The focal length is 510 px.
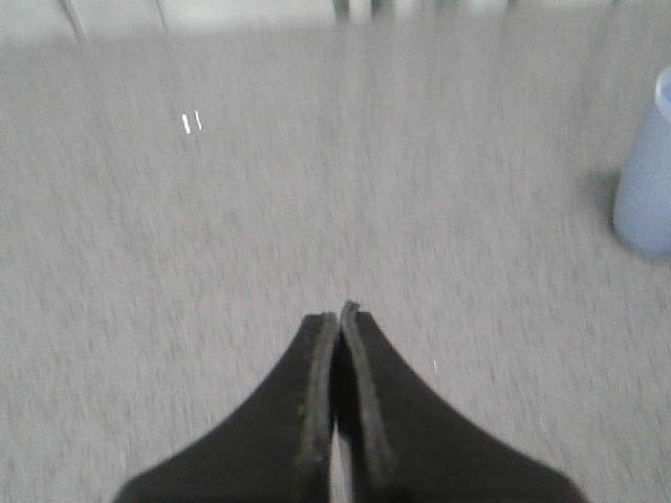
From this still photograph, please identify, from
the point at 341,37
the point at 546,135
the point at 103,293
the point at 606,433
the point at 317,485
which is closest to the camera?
the point at 317,485

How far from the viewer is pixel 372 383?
0.086m

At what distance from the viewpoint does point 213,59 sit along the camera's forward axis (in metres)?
0.559

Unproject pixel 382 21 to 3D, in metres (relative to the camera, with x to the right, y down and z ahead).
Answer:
(0.055, -0.250, 0.624)

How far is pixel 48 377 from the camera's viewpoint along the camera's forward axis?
11.77 inches

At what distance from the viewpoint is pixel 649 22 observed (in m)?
0.622

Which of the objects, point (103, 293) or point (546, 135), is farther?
point (546, 135)

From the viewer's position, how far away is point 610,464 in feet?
0.872

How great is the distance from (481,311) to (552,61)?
0.355m

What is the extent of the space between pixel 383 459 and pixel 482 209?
0.355m

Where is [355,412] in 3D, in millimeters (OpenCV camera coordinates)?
(3, 30, 83)

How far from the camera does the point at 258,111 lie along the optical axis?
0.492 metres

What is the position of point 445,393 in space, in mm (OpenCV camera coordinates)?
(62, 94, 293)

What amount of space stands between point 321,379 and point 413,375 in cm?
1.6

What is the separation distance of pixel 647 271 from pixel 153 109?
1.431 ft

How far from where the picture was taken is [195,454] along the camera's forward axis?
0.213 ft

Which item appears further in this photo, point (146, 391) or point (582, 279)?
point (582, 279)

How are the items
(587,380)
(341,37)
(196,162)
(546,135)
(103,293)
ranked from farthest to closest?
(341,37) > (546,135) > (196,162) > (103,293) > (587,380)

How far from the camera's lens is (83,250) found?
368 mm

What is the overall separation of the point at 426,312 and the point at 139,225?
0.719ft

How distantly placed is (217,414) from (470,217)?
0.228m

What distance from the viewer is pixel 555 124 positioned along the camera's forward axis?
0.478 m

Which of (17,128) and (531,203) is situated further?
(17,128)
